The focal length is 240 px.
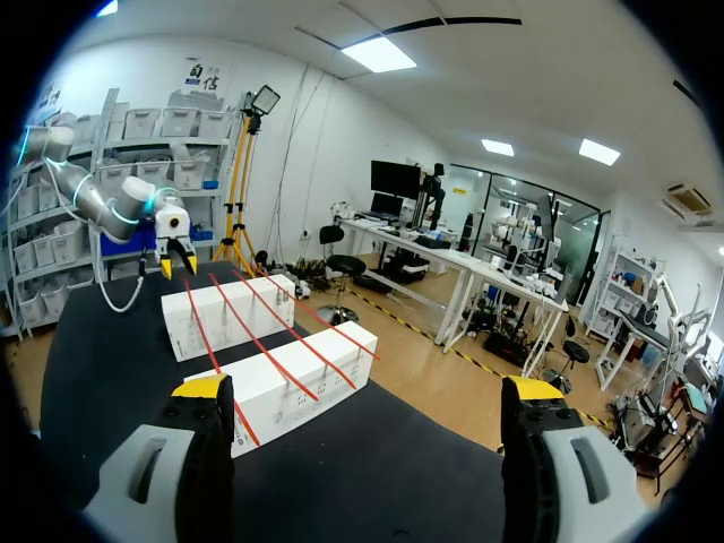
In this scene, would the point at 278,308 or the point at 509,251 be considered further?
the point at 509,251

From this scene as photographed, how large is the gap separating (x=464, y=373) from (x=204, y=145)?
286.1cm

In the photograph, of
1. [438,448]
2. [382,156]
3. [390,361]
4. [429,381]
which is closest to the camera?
[438,448]

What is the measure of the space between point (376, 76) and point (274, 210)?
2.15 meters

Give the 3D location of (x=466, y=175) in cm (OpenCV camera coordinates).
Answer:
(241.7, -247.7, 513.5)

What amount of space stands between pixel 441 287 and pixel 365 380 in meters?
3.20

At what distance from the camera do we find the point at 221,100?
1.43m

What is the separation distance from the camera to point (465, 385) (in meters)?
1.49

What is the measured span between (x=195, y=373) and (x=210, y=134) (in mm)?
1826

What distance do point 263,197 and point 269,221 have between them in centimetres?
30.0

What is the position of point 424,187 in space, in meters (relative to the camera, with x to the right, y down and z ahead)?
(0.776, -1.228, 3.048)

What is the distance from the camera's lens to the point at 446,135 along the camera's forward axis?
394.0 centimetres

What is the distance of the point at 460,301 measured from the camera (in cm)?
178.8

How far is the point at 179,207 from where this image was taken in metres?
0.40

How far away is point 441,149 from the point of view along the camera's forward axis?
4904mm

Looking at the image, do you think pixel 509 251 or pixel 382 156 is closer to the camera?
pixel 509 251

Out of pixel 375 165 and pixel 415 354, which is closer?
pixel 415 354

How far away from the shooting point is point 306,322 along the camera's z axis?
1.91 m

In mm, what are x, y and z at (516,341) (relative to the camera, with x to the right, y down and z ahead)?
(1628, 705, 2190)

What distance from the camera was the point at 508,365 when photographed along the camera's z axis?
1.74 metres

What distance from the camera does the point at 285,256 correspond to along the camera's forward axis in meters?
2.89

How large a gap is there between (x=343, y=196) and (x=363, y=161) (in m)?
0.66

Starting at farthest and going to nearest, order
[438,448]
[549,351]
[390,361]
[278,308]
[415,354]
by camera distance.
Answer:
[549,351], [415,354], [390,361], [278,308], [438,448]
